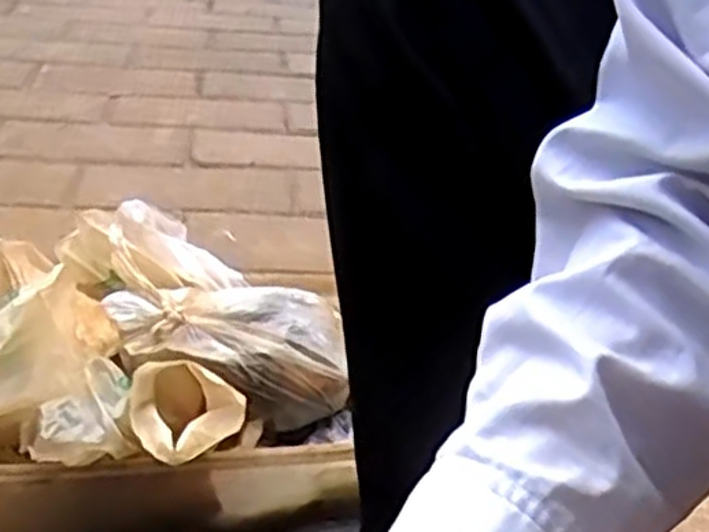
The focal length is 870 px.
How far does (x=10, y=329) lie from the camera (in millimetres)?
559

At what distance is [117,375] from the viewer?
0.58 m

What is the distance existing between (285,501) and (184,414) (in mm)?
99

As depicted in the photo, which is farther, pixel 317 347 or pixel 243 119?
pixel 243 119

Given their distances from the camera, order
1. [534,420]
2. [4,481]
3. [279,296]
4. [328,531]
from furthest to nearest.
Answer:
[279,296], [328,531], [4,481], [534,420]

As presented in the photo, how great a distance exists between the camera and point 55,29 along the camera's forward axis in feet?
5.25

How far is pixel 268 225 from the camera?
1.05 meters

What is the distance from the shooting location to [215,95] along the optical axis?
1.38 meters

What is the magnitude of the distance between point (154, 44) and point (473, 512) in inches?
55.94

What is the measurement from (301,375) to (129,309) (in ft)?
0.44

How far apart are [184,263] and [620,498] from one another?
1.674 ft

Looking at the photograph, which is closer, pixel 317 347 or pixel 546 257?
pixel 546 257

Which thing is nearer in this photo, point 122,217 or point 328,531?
point 328,531

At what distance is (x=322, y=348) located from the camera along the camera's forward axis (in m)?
0.66

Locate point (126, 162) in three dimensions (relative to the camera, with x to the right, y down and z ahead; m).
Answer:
(-0.313, -0.142, 1.187)

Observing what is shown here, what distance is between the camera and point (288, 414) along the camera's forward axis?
654 millimetres

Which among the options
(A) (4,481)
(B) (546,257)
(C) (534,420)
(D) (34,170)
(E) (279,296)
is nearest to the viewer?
(C) (534,420)

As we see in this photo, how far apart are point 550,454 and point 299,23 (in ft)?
5.23

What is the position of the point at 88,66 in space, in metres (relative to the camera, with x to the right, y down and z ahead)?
(-0.444, -0.333, 1.440)

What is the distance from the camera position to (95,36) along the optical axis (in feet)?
5.19

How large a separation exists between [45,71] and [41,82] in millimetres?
43

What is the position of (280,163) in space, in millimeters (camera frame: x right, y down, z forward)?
(-102, -141, 1200)

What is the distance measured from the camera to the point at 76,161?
116.8 centimetres
